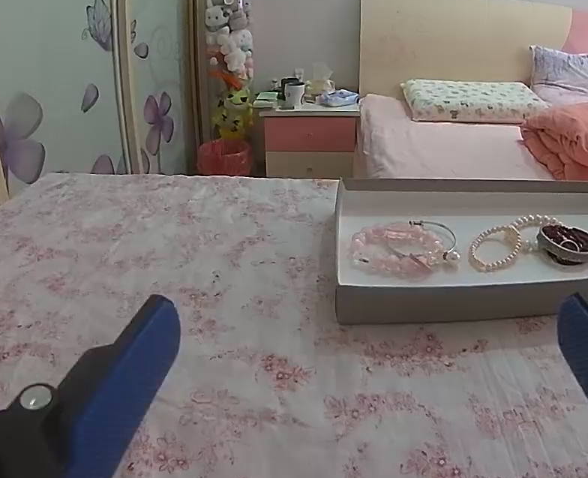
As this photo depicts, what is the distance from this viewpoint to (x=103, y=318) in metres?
0.346

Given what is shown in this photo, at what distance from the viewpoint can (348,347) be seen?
317 mm

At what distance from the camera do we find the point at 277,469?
0.756 ft

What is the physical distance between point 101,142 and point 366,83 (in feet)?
4.513

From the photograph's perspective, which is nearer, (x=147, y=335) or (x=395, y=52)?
(x=147, y=335)

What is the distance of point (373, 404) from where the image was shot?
10.56 inches

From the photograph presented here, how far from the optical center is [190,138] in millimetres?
2396

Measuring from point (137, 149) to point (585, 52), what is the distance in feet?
7.640

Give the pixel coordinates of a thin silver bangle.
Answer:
[436,235]

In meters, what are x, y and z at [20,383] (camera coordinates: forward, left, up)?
(0.275, 0.196, -0.108)

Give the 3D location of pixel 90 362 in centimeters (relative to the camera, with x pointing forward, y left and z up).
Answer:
(8.5, 4.2, -2.6)

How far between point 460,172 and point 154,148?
1.256m

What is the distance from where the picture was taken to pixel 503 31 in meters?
2.046

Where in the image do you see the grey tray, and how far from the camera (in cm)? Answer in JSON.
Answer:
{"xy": [511, 295], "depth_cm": 31.1}

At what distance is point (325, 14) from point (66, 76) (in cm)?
146.4

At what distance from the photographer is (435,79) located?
2.150 metres

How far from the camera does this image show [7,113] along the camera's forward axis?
96.0 centimetres

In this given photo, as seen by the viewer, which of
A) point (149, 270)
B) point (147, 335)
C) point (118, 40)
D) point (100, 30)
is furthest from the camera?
point (118, 40)

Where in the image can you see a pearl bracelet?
(496,248)

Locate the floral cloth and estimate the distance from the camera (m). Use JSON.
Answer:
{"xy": [253, 404], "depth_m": 0.274}

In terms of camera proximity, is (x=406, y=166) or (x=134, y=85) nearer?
(x=406, y=166)

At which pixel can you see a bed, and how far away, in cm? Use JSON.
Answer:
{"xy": [448, 148], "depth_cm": 159.5}
